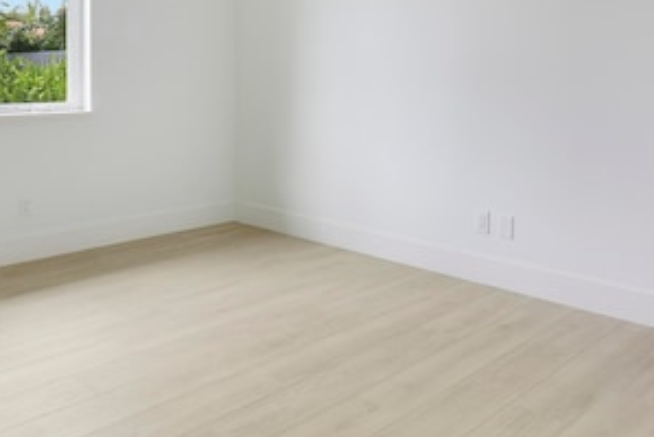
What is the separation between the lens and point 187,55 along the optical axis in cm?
465

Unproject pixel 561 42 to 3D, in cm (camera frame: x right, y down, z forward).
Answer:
(118, -90, 343)

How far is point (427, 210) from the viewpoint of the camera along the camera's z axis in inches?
161

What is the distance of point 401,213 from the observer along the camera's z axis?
13.8 feet

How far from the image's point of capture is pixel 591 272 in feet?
11.6

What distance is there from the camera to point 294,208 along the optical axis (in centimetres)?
481

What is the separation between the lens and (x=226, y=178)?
5.13 metres

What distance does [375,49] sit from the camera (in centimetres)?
417

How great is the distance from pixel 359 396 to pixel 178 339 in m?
0.87

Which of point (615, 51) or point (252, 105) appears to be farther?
point (252, 105)

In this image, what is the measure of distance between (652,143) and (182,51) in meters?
2.99

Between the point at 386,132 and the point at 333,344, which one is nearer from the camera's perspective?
the point at 333,344

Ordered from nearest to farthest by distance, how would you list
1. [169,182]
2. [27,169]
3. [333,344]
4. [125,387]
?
1. [125,387]
2. [333,344]
3. [27,169]
4. [169,182]

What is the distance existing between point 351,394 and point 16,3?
296cm

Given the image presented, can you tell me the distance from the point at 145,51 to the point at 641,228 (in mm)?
3114

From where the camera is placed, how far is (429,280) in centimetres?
393

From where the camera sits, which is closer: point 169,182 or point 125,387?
point 125,387

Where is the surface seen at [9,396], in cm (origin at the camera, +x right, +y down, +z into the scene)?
(-114, 63, 243)

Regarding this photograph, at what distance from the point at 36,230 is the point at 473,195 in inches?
102

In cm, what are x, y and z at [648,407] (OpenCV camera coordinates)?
(113, 65, 262)

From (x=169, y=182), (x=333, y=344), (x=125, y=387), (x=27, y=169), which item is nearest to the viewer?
(x=125, y=387)

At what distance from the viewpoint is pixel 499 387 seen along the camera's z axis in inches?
106

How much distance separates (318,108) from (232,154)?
93 cm
